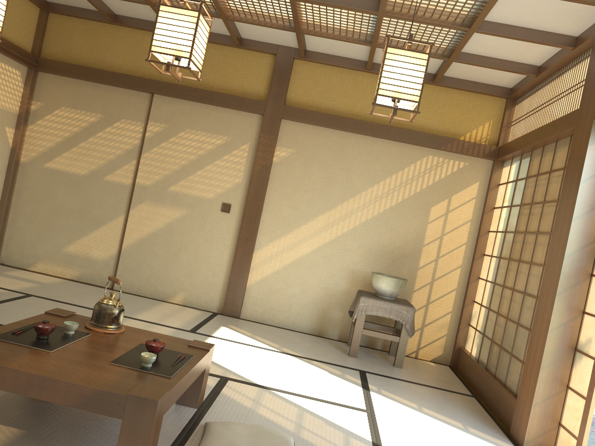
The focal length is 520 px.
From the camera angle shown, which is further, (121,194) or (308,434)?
(121,194)

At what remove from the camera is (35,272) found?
5.73m

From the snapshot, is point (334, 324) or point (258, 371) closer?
point (258, 371)

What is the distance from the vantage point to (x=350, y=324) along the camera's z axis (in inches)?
219

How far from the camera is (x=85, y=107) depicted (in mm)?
5825

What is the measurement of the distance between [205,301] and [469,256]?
2.90 metres

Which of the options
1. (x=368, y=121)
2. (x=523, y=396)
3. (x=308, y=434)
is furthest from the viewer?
(x=368, y=121)

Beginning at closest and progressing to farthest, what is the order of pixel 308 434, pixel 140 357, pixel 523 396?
pixel 140 357 → pixel 308 434 → pixel 523 396

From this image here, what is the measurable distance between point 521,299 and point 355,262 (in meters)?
1.84

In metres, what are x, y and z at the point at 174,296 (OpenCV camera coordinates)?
(-1.37, 0.81, 5.71)

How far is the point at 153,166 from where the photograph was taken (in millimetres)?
5739

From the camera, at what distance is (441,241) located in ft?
18.1

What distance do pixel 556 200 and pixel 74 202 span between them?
488 cm

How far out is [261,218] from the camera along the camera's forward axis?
5.65 meters

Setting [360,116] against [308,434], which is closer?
[308,434]

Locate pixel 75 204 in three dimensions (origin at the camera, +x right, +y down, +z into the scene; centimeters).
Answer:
(-251, -21, 582)

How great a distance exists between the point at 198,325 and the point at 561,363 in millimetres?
3067

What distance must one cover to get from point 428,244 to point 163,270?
2912mm

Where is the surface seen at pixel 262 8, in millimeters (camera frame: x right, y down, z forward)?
(-319, -1949, 4678)

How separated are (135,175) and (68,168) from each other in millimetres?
791

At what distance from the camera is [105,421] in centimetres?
256

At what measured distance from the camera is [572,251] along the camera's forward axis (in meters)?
3.37

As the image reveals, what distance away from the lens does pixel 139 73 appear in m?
5.75
